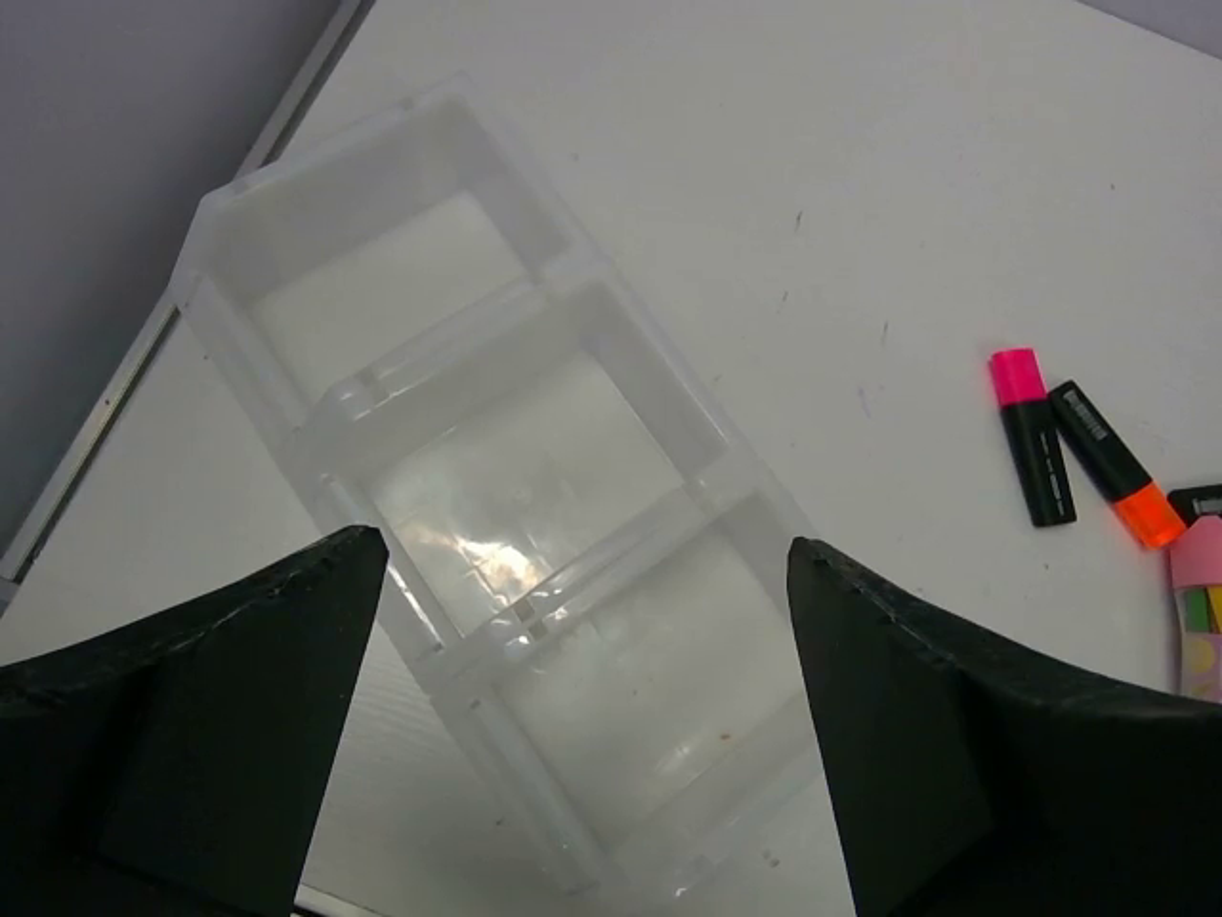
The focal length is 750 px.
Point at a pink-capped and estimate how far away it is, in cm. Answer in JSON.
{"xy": [1012, 367], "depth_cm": 43.3}
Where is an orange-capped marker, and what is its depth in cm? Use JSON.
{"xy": [1127, 486], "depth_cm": 42.2}
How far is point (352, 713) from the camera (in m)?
0.36
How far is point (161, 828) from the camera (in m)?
0.08
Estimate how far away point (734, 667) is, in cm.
38.5
